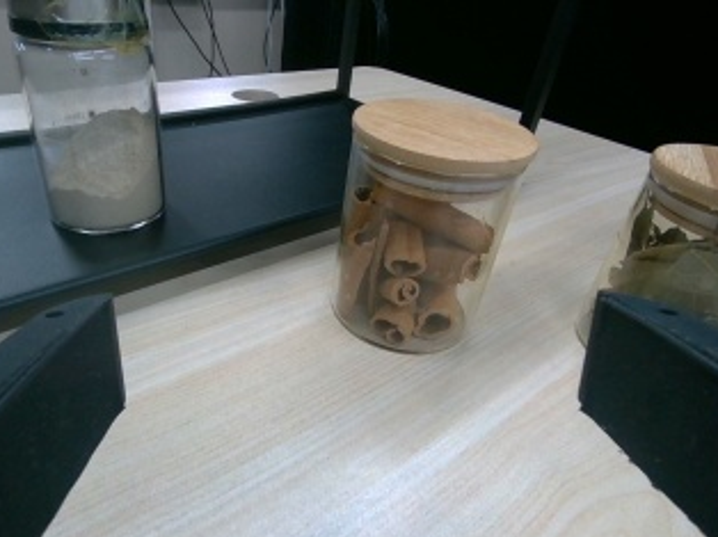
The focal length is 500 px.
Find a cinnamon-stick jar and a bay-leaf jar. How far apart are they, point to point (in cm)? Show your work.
Cinnamon-stick jar: pixel (428, 225), depth: about 17.8 cm
Bay-leaf jar: pixel (714, 245), depth: about 17.0 cm
Difference across the image: about 9.7 cm
Depth difference = 17.8 - 17.0 = 0.8 cm
Distance = sqrt(difference across the image^2 + depth difference^2) = sqrt(9.7^2 + 0.8^2) = 9.7 cm
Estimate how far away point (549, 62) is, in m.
0.32
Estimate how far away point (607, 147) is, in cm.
48.9
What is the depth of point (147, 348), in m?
0.20
